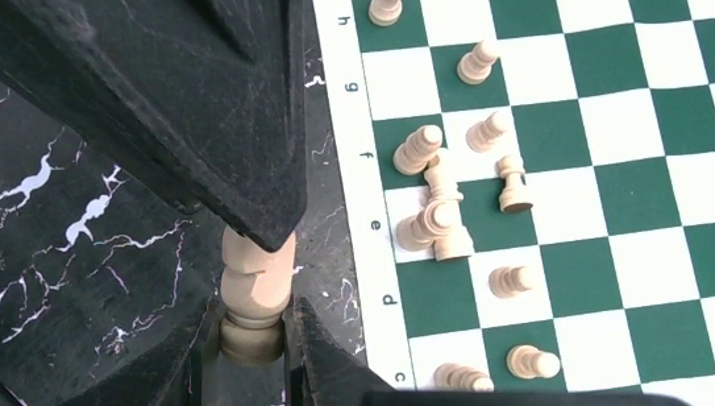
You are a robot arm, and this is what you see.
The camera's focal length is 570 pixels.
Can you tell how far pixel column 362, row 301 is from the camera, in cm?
It's 28 cm away.
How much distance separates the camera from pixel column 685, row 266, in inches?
12 in.
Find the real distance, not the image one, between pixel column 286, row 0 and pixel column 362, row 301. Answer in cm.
That's roughly 20 cm.
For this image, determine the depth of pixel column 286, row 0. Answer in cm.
It's roughly 10 cm from the lens.
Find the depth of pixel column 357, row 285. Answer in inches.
Maybe 11 in.
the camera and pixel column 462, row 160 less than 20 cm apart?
No
